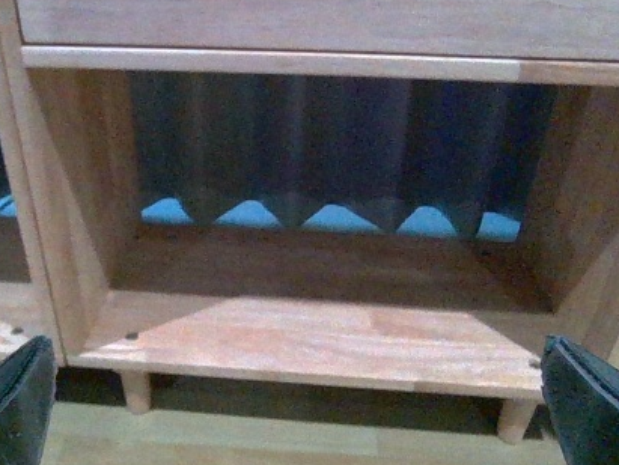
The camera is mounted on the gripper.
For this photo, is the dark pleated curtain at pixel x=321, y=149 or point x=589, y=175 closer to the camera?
point x=589, y=175

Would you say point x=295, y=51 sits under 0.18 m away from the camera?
nope

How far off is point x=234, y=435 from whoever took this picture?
about 0.730 m

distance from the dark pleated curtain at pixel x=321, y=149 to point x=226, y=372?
about 0.349 m

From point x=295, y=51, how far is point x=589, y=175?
about 0.385 m

